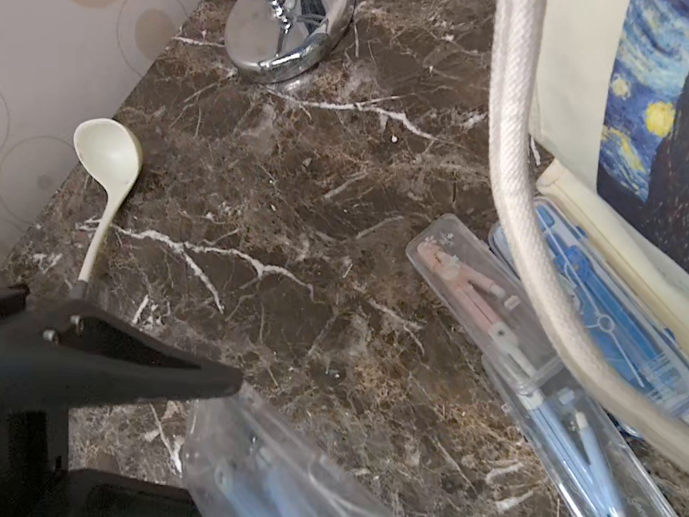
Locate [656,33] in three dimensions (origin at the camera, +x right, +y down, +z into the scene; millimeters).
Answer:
(115, -77, 198)

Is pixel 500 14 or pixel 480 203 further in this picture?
pixel 480 203

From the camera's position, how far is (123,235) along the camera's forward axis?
0.550m

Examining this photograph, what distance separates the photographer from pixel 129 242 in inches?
21.38

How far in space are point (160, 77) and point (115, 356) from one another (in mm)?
510

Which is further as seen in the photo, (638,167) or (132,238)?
(132,238)

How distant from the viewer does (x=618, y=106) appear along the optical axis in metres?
0.233

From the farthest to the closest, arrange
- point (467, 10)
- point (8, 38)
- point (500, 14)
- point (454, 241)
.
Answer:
point (8, 38), point (467, 10), point (454, 241), point (500, 14)

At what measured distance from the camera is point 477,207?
40.5 cm

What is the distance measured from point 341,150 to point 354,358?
0.603 feet

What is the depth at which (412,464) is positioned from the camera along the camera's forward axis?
340mm

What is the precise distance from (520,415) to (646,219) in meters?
0.127

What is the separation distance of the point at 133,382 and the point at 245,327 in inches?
10.51

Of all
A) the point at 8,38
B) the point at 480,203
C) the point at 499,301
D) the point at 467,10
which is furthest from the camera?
the point at 8,38

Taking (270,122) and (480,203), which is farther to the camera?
(270,122)

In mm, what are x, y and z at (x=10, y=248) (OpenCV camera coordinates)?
(-406, -9, 671)

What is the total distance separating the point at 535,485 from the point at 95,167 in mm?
504

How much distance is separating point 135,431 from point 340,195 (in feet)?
0.815

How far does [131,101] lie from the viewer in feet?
2.127

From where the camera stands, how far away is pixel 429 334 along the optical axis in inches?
14.76

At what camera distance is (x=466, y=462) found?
0.327 metres

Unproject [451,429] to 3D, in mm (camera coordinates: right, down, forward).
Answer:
(69, 104, 340)

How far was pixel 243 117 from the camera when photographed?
0.556 m
